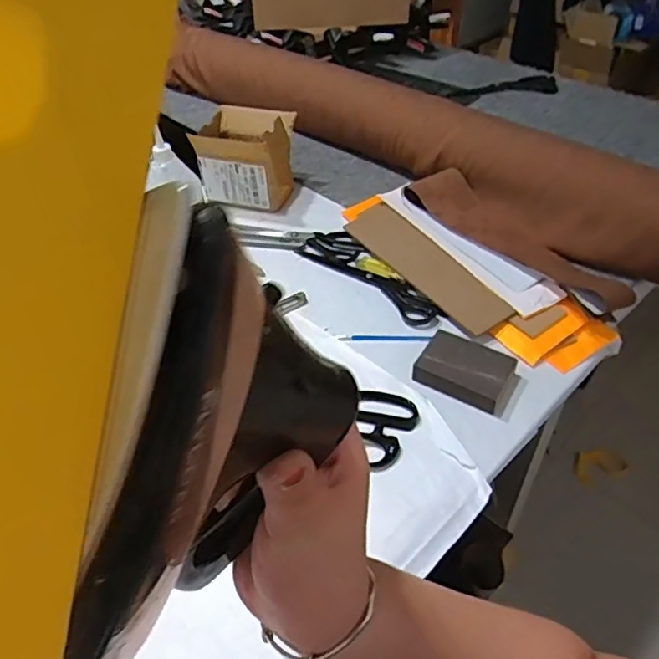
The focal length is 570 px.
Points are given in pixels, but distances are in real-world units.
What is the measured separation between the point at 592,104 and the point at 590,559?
3.183ft

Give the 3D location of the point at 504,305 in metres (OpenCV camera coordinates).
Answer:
(0.216, -0.029, 0.700)

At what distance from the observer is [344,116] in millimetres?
978

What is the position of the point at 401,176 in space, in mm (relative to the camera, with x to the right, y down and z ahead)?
(120, -255, 949)

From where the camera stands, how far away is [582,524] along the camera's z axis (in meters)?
1.29

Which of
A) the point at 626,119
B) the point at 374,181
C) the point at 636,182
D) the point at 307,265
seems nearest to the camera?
the point at 636,182

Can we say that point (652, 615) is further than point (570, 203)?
Yes

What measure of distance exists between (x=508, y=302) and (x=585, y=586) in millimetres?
876

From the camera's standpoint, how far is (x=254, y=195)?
87.7cm

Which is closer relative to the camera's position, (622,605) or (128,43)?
(128,43)

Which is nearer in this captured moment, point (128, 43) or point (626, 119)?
point (128, 43)

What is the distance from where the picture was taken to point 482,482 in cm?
54.1

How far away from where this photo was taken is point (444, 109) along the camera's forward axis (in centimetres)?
86.8

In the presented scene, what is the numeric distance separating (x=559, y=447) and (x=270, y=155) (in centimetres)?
108.7

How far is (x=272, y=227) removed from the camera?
876 mm

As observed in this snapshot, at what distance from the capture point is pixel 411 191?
2.746ft

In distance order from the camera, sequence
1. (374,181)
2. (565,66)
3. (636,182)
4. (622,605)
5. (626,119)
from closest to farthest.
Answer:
(636,182)
(374,181)
(626,119)
(622,605)
(565,66)

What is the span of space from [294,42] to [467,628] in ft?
4.15

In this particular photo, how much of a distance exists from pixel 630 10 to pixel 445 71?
38.54 inches

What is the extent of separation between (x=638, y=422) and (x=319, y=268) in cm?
106.4

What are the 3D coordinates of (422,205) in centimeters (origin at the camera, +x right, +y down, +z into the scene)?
(13.5, -18.0, 82.2)

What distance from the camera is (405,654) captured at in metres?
0.29

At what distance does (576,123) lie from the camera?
3.394ft
